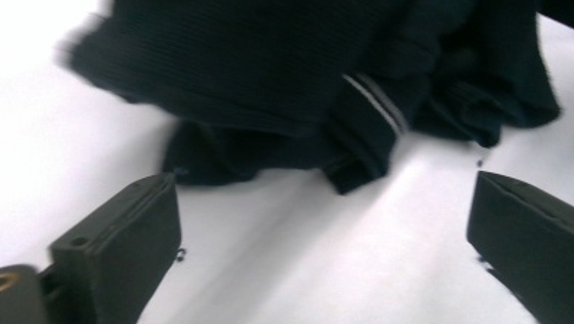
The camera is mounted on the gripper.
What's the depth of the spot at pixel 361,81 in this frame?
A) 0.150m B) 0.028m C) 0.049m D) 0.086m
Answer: A)
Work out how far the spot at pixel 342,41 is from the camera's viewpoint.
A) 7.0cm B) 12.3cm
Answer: B)
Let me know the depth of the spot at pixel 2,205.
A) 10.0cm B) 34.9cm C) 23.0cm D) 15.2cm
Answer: D)
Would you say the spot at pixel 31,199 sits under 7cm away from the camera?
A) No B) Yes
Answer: A)
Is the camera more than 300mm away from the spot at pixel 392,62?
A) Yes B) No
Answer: B)
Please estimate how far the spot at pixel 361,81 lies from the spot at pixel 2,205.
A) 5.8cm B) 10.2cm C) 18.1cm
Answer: C)
